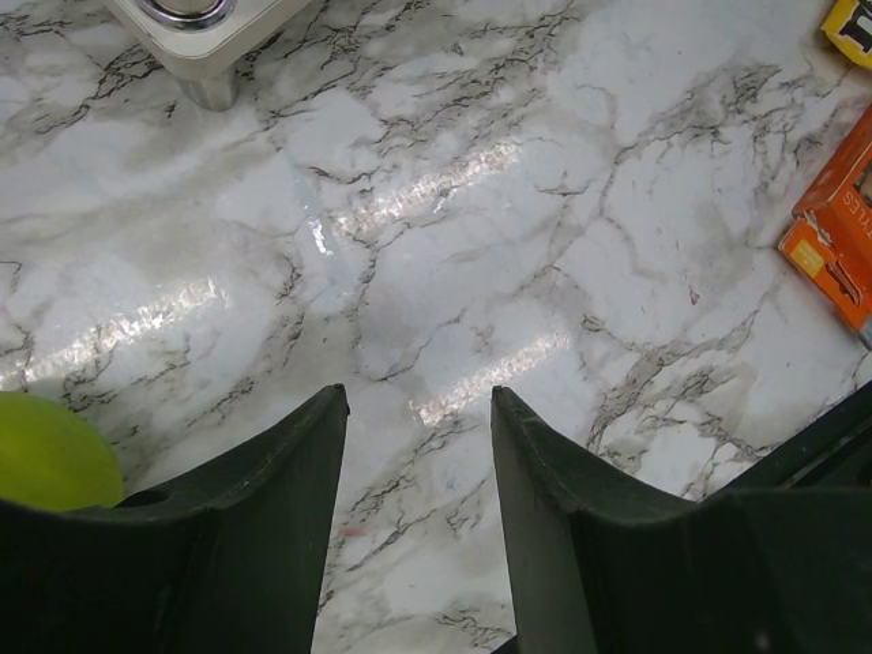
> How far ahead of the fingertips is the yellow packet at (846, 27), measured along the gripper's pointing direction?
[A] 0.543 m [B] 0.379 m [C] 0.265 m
C
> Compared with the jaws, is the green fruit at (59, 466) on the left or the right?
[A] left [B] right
A
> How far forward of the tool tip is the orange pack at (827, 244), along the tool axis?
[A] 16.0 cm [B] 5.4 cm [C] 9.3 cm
A
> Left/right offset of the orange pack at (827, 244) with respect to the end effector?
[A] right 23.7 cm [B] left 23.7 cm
A
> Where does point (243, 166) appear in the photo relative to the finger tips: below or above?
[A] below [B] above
B
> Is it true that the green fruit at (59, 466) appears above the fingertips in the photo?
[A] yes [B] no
B
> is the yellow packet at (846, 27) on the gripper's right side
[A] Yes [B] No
A
